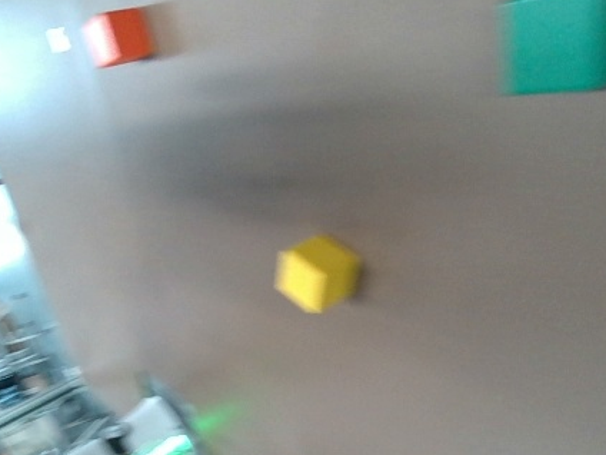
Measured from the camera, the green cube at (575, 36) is 26.6 cm away.
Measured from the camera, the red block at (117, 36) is 62.2 cm away.
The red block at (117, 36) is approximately 7.2 cm in width.
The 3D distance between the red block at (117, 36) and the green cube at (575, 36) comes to 50.5 cm.
